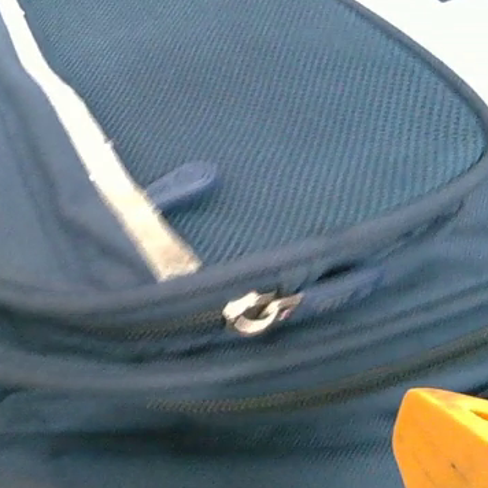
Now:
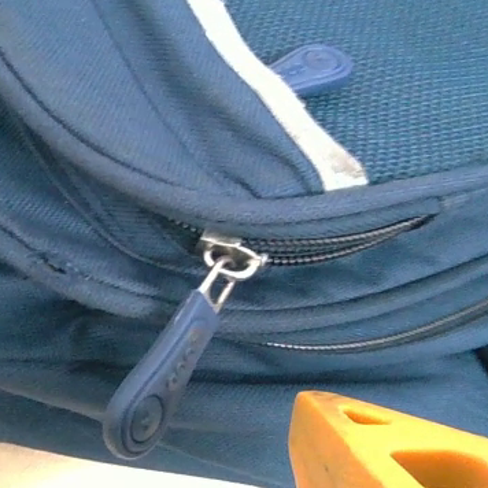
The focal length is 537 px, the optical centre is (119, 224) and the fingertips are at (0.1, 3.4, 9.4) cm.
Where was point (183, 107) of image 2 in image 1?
[68, 233]
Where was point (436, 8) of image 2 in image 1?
[310, 108]
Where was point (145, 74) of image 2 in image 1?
[47, 214]
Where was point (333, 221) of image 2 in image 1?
[163, 305]
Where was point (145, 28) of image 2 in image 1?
[47, 180]
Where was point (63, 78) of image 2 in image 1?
out of view
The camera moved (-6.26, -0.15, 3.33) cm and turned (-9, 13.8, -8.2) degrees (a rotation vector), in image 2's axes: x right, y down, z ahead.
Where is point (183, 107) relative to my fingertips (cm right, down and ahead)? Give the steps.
In image 1: (68, 233)
Lens distortion: small
Corrected for the turn = (68, 233) rotated by (9, -13.8, 8.2) degrees = (-64, 129)
Disparity in x = -64 − 183 = -247 px
Pixels from centre = -64 − 119 = -183 px
Depth = (focal length × move right − pixels from centre × move ahead) / disparity = (537 × (-6.26) − (-183) × 3.33) / (-247) = (-3361.62 − (-609.39)) / (-247) = -2752.23 / (-247) = 11.1 cm
Right of the camera = (x − centre x) × depth / focal length = (183 − 119) × 11.1 / 537 = 1.3 cm
Down from the camera = (y − centre y) × depth / focal length = (107 − 224) × 11.1 / 537 = -2.4 cm
Offset = (right, down, depth) − fingertips = (1.3, -2.4, 11.1) − (0.1, 3.4, 9.4) = (1.2, -5.8, 1.7) cm
Is that point where the fingertips would close? no
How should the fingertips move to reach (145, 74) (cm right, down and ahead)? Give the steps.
In image 1: (47, 214)
Lens distortion: small
Corrected for the turn = (47, 214) rotated by (9, -13.8, 8.2) degrees = (-85, 104)
Disparity in x = -85 − 145 = -230 px
Pixels from centre = -85 − 119 = -204 px
Depth = (focal length × move right − pixels from centre × move ahead) / disparity = (537 × (-6.26) − (-204) × 3.33) / (-230) = (-3361.62 − (-679.32)) / (-230) = -2682.3 / (-230) = 11.7 cm
Right of the camera = (x − centre x) × depth / focal length = (145 − 119) × 11.7 / 537 = 0.6 cm
Down from the camera = (y − centre y) × depth / focal length = (74 − 224) × 11.7 / 537 = -3.3 cm
Offset = (right, down, depth) − fingertips = (0.6, -3.3, 11.7) − (0.1, 3.4, 9.4) = (0.5, -6.7, 2.3) cm
Is that point where the fingertips would close? no
